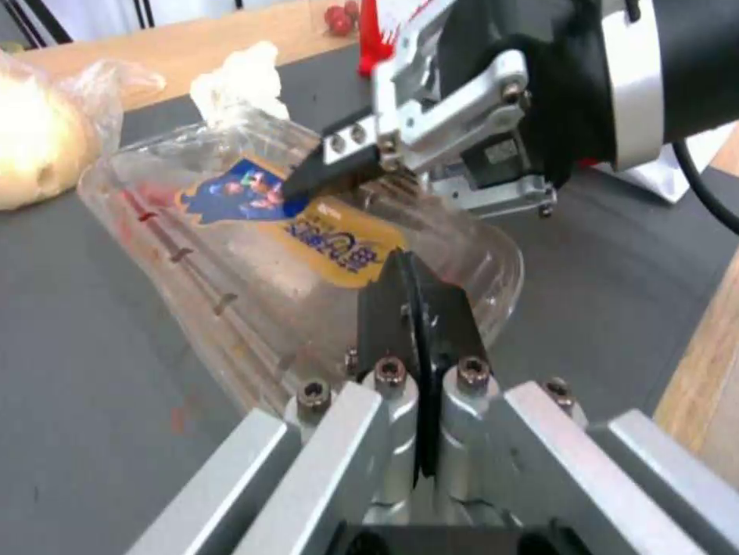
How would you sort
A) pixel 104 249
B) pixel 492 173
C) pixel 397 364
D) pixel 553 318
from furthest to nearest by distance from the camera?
pixel 104 249 → pixel 553 318 → pixel 492 173 → pixel 397 364

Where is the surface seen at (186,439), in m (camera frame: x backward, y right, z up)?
(-0.139, -0.067, -0.045)

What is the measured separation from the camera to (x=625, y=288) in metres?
0.192

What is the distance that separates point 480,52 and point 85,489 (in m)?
0.165

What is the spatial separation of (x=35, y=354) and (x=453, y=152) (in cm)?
18.6

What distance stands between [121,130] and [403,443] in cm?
32.1

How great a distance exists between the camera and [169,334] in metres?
0.171

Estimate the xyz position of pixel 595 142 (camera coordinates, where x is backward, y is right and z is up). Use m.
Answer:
(-0.132, 0.079, 0.036)

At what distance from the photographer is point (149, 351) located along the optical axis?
0.164m

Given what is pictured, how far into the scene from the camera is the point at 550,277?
7.71 inches

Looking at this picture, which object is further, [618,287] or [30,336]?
[618,287]

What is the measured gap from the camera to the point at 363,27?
36.0 cm

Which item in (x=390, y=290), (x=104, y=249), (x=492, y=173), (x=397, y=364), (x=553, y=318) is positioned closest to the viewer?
(x=397, y=364)

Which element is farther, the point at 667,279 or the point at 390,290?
the point at 667,279

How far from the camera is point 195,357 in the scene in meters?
0.165

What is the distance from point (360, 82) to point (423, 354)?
0.316 metres

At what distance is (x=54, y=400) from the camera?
0.149 m

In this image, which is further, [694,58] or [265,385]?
[265,385]

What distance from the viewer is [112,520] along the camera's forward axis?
121 mm

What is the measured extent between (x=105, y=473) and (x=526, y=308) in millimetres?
180

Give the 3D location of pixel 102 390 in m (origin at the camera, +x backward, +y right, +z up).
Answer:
(-0.152, -0.107, -0.034)

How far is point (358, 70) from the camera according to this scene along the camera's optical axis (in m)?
0.396

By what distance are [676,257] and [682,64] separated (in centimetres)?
13.3
